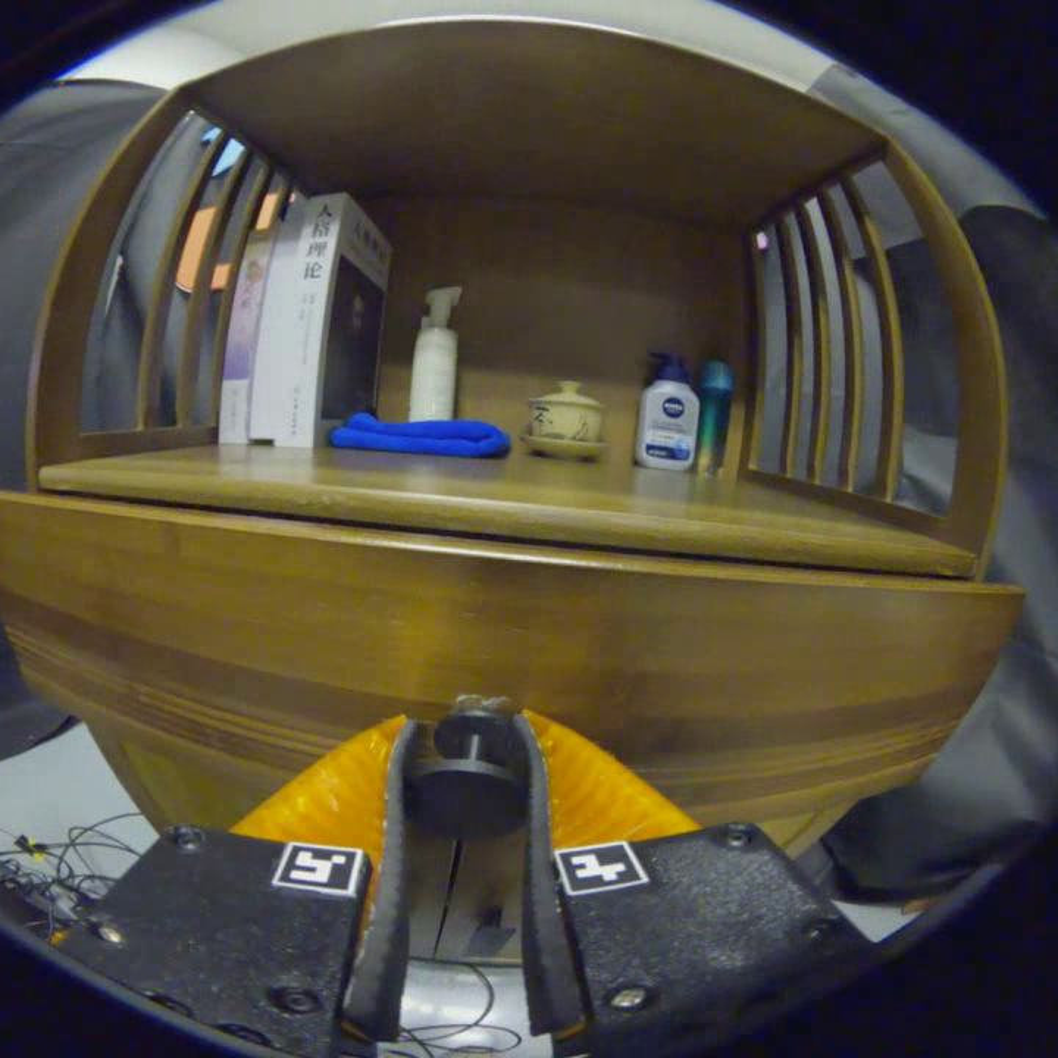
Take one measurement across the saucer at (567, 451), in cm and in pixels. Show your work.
True size ≈ 7.0 cm
Edges: (528, 444), (603, 452)
Size in pixels = sqrt((603 - 528)^2 + (452 - 444)^2) = 75 px
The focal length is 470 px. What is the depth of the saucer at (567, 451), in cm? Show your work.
Depth = focal length * true size / size in pixels = 470 * 7.0 / 75 = 43.9 cm
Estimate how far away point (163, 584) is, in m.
0.157
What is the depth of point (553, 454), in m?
0.428
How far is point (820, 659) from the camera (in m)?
0.137
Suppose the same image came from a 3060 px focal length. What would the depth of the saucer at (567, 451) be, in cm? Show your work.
Depth = focal length * true size / size in pixels = 3060 * 7.0 / 75 = 285.6 cm
